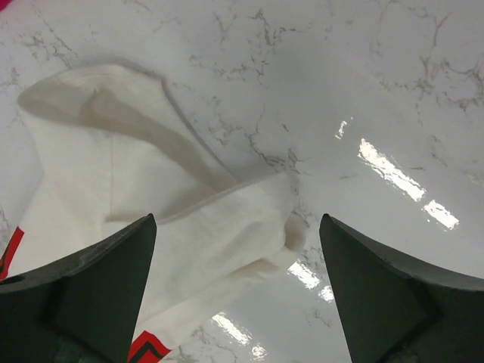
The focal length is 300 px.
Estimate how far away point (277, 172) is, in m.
0.207
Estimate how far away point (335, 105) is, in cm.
19.9
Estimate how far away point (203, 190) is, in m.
0.232
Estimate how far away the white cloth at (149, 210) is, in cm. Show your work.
Actual size ≈ 19.5 cm
Endpoints: (39, 154), (277, 275)
Size in the image = sqrt((277 - 39)^2 + (275 - 154)^2) = 267 px
Distance from the camera = focal length * actual size / size in the image = 300 * 19.5 / 267 = 21.9 cm
